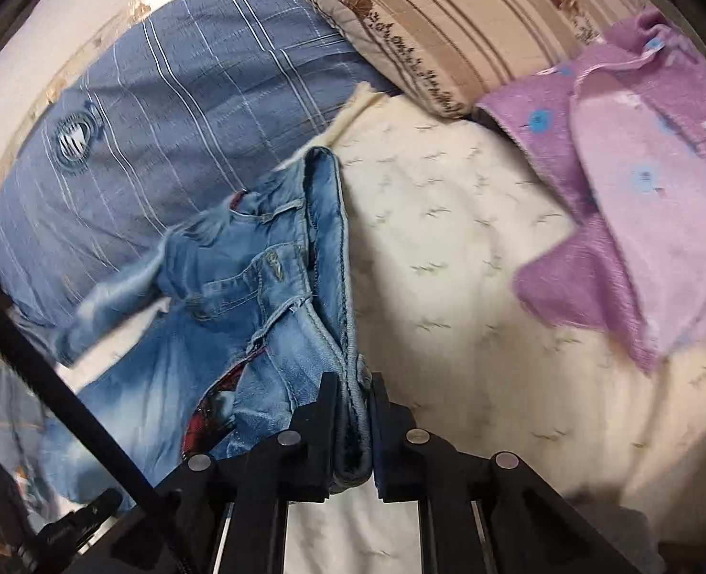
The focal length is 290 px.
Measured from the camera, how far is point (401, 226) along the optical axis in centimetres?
25.0

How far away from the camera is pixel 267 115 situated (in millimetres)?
350

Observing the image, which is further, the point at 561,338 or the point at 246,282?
the point at 246,282

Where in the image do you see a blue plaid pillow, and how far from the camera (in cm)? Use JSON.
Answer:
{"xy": [167, 100], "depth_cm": 30.3}

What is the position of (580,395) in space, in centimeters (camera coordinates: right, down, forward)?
(13.7, 6.3, 12.8)

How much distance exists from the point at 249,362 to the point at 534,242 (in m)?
0.226

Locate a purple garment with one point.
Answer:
(630, 204)

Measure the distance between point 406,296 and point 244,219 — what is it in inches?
8.16

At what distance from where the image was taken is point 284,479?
0.061 metres

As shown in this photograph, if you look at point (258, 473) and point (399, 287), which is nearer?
point (258, 473)

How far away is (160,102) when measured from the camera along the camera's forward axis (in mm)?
302

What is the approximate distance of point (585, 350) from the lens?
0.139 metres

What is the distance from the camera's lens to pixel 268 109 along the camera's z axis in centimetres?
34.6

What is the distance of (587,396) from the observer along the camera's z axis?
125 millimetres

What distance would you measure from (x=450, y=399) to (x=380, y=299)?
91mm

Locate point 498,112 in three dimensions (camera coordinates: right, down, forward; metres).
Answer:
(0.140, -0.170, 0.222)

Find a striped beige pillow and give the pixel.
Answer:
[463,27]

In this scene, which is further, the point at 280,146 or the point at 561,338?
the point at 280,146

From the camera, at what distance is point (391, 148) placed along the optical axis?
31.5 cm

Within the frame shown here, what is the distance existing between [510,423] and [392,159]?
282mm
